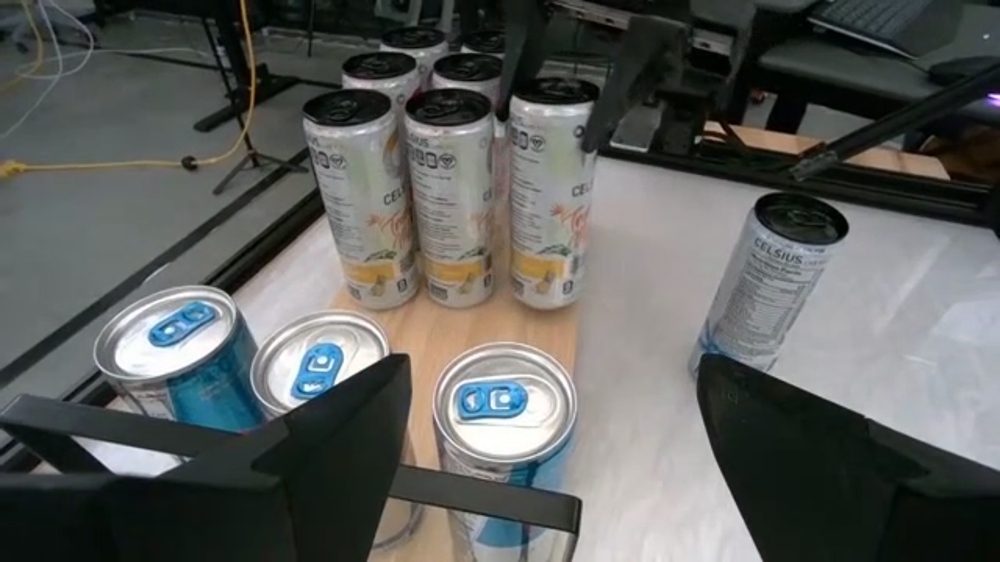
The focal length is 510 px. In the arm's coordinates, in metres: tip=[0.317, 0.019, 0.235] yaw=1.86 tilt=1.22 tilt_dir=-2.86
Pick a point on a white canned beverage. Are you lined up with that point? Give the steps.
White canned beverage: pixel (352, 133)
Going straight down, the gripper lands at: (531, 508)
Offset right in the picture ≈ -0.098 m
Offset up in the picture ≈ 0.210 m
Picture right, in the arm's axes = (cos(yaw), sin(yaw)) = (cos(1.86), sin(1.86)) = (-0.285, 0.958)
Picture up, in the arm's axes = (-sin(yaw), cos(yaw)) = (-0.958, -0.285)
Move = offset right * picture right + offset up * picture up = -0.098 * (-0.285, 0.958) + 0.210 * (-0.958, -0.285) = (-0.173, -0.154) m
New position = tip + move = (0.317, 0.019) + (-0.173, -0.154) = (0.144, -0.135) m
Length of the move = sqrt((-0.173)^2 + (-0.154)^2) = 0.232 m
Lined up (within 0.02 m)? 0.232 >= 0.02, so no
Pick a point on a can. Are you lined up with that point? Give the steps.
Can: pixel (792, 233)
Going straight down, the gripper lands at: (531, 508)
Offset right in the picture ≈ 0.160 m
Offset up in the picture ≈ 0.174 m
Picture right, in the arm's axes = (cos(yaw), sin(yaw)) = (cos(1.86), sin(1.86)) = (-0.285, 0.958)
Picture up, in the arm's axes = (-sin(yaw), cos(yaw)) = (-0.958, -0.285)
Move = offset right * picture right + offset up * picture up = 0.160 * (-0.285, 0.958) + 0.174 * (-0.958, -0.285) = (-0.212, 0.104) m
New position = tip + move = (0.317, 0.019) + (-0.212, 0.104) = (0.105, 0.123) m
Length of the move = sqrt((-0.212)^2 + 0.104^2) = 0.236 m
Lined up (within 0.02 m)? 0.236 >= 0.02, so no
